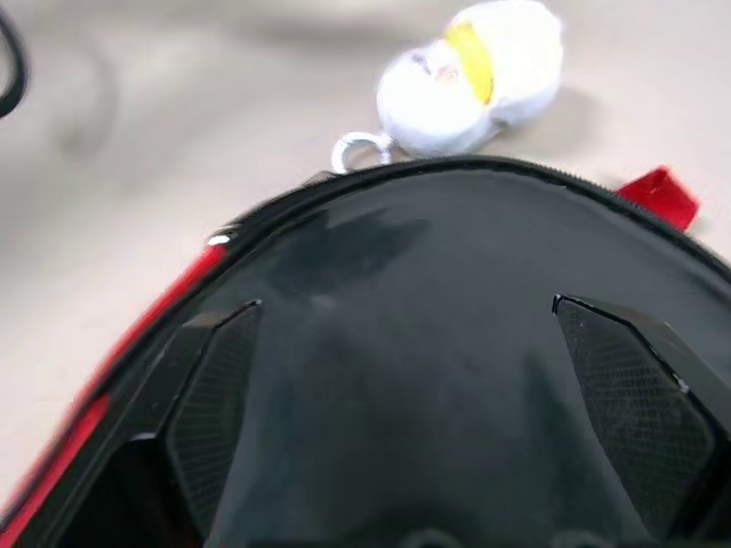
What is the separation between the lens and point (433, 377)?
11.4 cm

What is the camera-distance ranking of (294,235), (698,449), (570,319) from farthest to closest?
(294,235) > (570,319) > (698,449)

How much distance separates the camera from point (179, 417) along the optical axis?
6.2 cm

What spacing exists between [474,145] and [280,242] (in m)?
0.099

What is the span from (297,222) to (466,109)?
8.5cm

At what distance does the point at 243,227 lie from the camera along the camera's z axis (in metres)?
0.134

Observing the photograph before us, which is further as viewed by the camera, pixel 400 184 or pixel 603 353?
pixel 400 184

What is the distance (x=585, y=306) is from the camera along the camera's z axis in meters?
0.093

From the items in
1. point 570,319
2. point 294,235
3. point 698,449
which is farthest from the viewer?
point 294,235

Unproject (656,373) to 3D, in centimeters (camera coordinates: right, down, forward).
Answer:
(4.7, 1.6, 7.0)

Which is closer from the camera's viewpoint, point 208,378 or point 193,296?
point 208,378

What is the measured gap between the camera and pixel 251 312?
9.5 centimetres

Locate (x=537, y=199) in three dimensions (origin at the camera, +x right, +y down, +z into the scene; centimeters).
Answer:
(6.0, -2.5, 15.0)

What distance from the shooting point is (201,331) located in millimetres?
77

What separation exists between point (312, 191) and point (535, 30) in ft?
0.363

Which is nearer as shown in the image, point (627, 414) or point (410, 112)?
point (627, 414)

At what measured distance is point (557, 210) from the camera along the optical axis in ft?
0.486

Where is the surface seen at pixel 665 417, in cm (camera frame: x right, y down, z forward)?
(4.7, 2.2, 6.8)

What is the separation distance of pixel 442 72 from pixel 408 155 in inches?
1.37

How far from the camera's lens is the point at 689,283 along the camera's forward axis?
0.140 metres

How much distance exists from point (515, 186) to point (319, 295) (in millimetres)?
76

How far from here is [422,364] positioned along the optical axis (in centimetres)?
11.7
